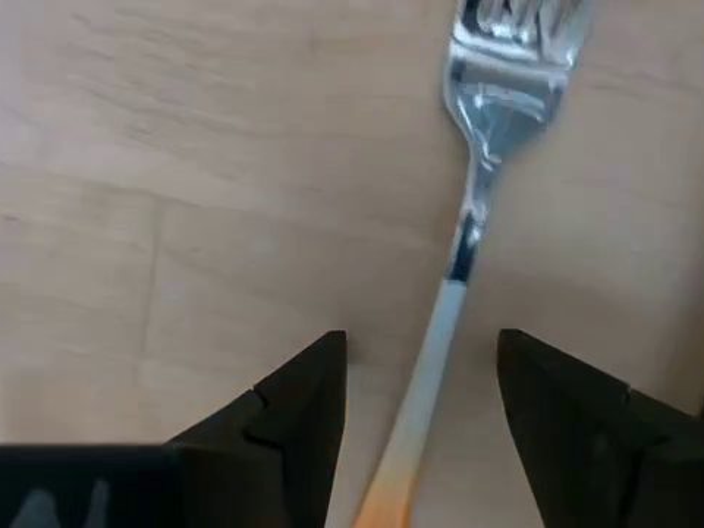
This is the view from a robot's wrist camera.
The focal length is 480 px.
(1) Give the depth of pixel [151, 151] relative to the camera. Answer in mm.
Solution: 107 millimeters
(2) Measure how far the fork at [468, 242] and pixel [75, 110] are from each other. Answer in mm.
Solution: 92 millimeters
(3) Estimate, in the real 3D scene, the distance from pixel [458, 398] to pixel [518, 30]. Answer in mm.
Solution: 84 millimeters
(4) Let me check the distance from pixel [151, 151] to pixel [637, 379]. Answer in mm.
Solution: 125 millimeters
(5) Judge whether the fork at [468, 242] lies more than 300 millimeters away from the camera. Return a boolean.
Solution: False
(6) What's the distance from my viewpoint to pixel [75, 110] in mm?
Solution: 107 millimeters
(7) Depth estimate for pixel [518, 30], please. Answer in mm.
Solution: 98 millimeters
